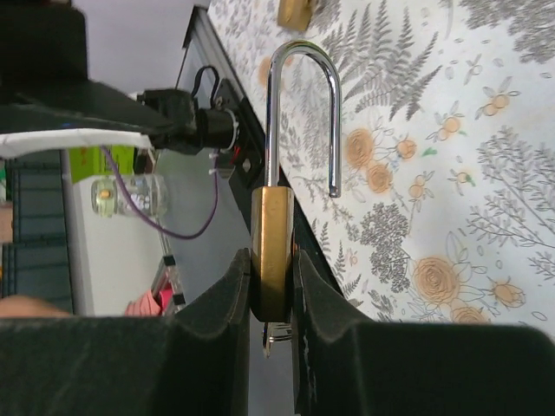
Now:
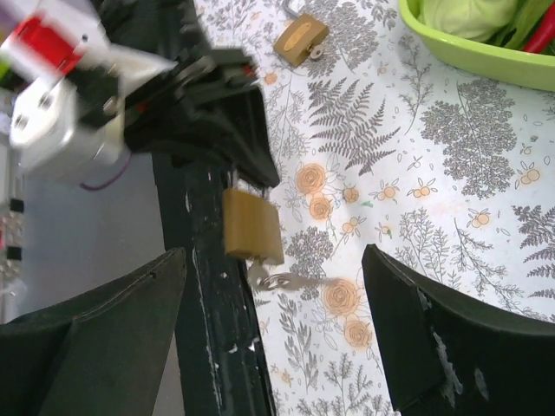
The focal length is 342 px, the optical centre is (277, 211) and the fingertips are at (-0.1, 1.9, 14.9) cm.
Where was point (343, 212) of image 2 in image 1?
[405, 173]
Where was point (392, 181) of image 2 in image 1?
[450, 109]
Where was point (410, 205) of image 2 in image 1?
[486, 131]
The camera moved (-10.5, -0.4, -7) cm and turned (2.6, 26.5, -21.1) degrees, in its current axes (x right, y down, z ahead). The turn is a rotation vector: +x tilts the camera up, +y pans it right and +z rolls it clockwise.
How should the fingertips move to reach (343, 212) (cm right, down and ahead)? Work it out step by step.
Match in image 1: (405, 173)
Lens distortion: small
With the camera's turn undone = (405, 173) rotated by (-2.6, -26.5, 21.1) degrees = (246, 208)
Shift in x = 246 - 343 = -97 px
Pixels from centre = 246 - 277 = -31 px
Depth = (focal length * move right - pixels from centre * move ahead) / shift = (342 * (-10.5) - (-31) * (-7)) / (-97) = (-3591 - 217) / (-97) = -3808 / (-97) = 39.3 cm
Right of the camera = (x - centre x) * depth / focal length = (343 - 277) * 39.3 / 342 = 7.6 cm
Down from the camera = (y - centre y) * depth / focal length = (212 - 211) * 39.3 / 342 = 0.1 cm
From the fingertips = (right, down, depth) - fingertips = (7.6, 0.1, 39.3) - (-0.1, 1.9, 14.9) = (7.7, -1.8, 24.4) cm
Would closing now pinch that exact spot? no
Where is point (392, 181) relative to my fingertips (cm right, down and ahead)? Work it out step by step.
Match in image 1: (450, 109)
Lens distortion: small
With the camera's turn undone = (450, 109) rotated by (-2.6, -26.5, 21.1) degrees = (300, 170)
Shift in x = 300 - 392 = -92 px
Pixels from centre = 300 - 277 = 23 px
Depth = (focal length * move right - pixels from centre * move ahead) / shift = (342 * (-10.5) - 23 * (-7)) / (-92) = (-3591 - (-161)) / (-92) = -3430 / (-92) = 37.3 cm
Right of the camera = (x - centre x) * depth / focal length = (392 - 277) * 37.3 / 342 = 12.5 cm
Down from the camera = (y - centre y) * depth / focal length = (181 - 211) * 37.3 / 342 = -3.3 cm
From the fingertips = (right, down, depth) - fingertips = (12.5, -3.3, 37.3) - (-0.1, 1.9, 14.9) = (12.6, -5.2, 22.4) cm
Would closing now pinch that exact spot? no
